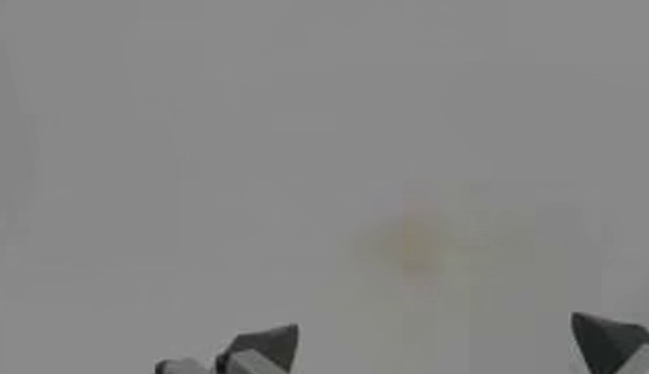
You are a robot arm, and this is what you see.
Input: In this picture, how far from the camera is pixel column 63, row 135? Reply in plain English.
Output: The range from the camera to pixel column 63, row 135 is 71.2cm.
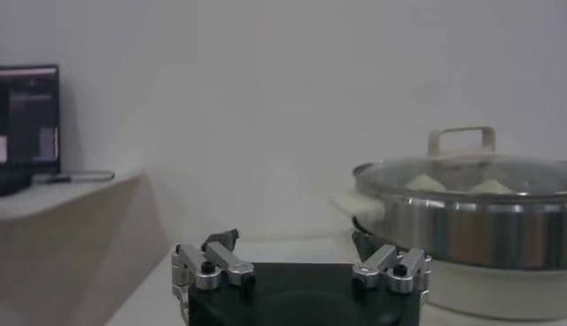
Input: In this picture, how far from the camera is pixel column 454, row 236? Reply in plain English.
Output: The range from the camera to pixel column 454, row 236 is 28.2cm.
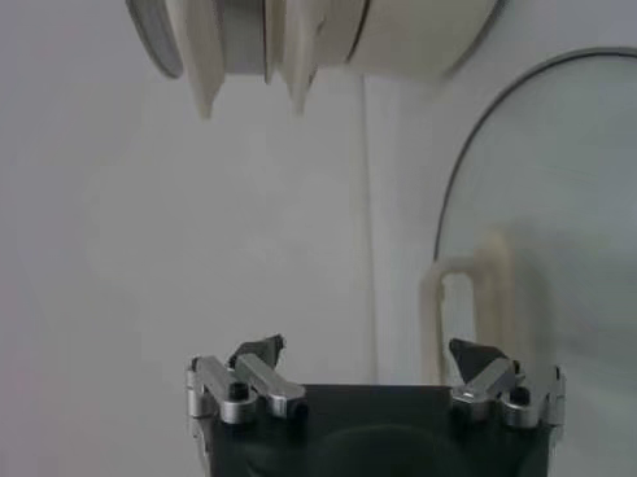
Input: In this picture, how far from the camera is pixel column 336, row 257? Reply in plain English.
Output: The range from the camera to pixel column 336, row 257 is 59.8cm.
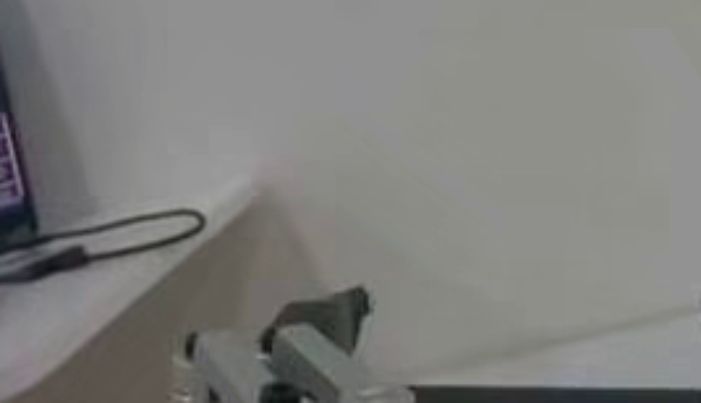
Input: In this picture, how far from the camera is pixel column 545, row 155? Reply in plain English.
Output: The range from the camera to pixel column 545, row 155 is 69.0cm.
